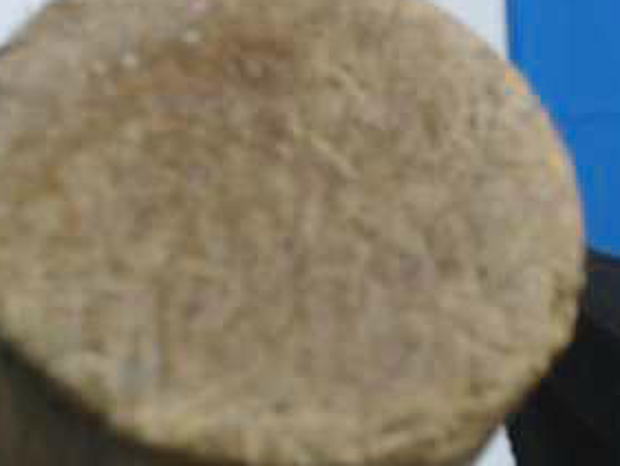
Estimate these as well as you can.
Please determine how far apart the point at <437, 314> and the point at <259, 47> are. I need it in cm. Format: JSON
Answer:
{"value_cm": 2.3}
what is distance between the point at <230, 100> and the point at <146, 122>
I need it in cm. Format: JSON
Answer:
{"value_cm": 0.6}
I'd like the distance from the camera to the point at <437, 314>. I need it in cm. Format: JSON
Answer:
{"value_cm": 8.1}
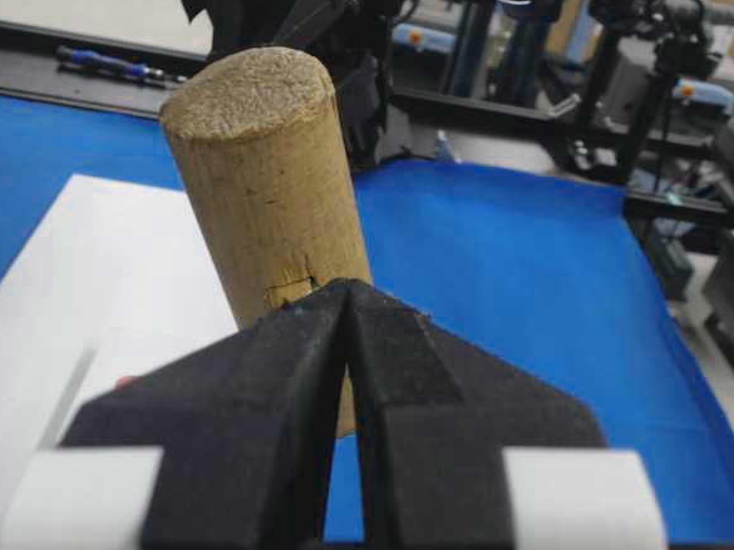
Please determine how far apart the point at <718, 470> and the point at <254, 120> are. I need it in cm. Format: JSON
Answer:
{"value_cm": 44.1}
what is distance between the point at <67, 171> and the point at <607, 18>
I need it in cm. Format: JSON
Answer:
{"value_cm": 44.1}
I'd like the distance from the camera to the point at <67, 171>. I need it in cm. Format: JSON
Answer:
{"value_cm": 65.1}
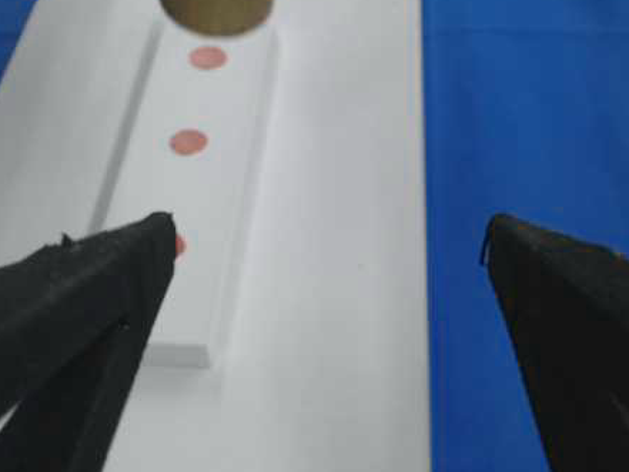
Please determine how far apart the point at <82, 468> and the point at <579, 425> are. I need it in cm. Format: JSON
Answer:
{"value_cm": 7.1}
what is distance between the point at <6, 448> and the point at <62, 427>
I need it in cm. Format: JSON
Answer:
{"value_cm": 0.8}
I'd like the distance from the camera to the point at <246, 64>. I need it in cm. Format: JSON
Answer:
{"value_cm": 44.7}
